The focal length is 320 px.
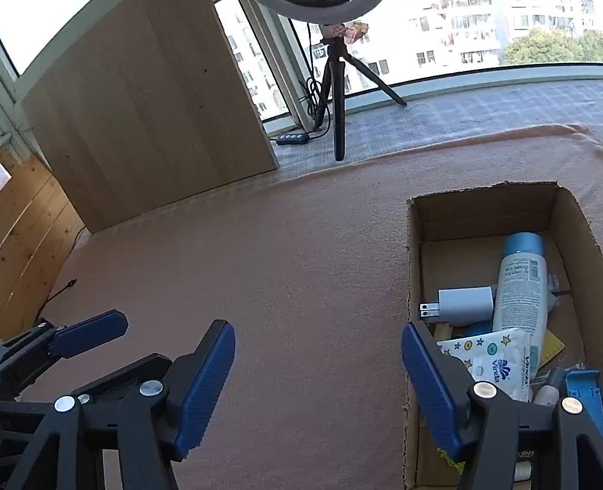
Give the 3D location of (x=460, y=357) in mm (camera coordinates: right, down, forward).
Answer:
(109, 78, 190)

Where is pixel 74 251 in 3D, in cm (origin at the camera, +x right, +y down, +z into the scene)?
(-61.4, 1.9, 69.9)

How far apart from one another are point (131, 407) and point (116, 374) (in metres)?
0.07

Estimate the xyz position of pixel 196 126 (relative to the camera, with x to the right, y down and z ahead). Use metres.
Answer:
(-0.184, -0.206, 0.506)

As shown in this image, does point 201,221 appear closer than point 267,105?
Yes

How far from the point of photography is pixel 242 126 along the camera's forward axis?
0.50 metres

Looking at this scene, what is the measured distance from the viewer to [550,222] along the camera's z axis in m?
0.26

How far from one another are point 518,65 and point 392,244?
547 mm

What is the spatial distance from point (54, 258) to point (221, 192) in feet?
1.75

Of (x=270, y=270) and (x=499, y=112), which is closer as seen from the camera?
(x=270, y=270)

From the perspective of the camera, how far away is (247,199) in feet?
1.69

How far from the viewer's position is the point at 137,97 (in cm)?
47.7

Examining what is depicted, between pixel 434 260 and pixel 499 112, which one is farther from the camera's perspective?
pixel 499 112

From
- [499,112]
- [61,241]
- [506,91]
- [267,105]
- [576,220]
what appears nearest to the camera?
[576,220]

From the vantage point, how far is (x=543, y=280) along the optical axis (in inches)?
8.10

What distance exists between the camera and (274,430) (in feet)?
0.84

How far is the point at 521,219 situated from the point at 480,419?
0.931ft

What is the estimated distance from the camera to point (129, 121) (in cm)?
50.8

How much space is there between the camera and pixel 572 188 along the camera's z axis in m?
0.28

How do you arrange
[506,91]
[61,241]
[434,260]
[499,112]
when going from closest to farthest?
[434,260] → [499,112] → [506,91] → [61,241]

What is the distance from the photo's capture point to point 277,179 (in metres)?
0.52

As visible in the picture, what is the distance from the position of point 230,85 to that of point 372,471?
53.3 cm

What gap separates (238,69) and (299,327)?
396mm
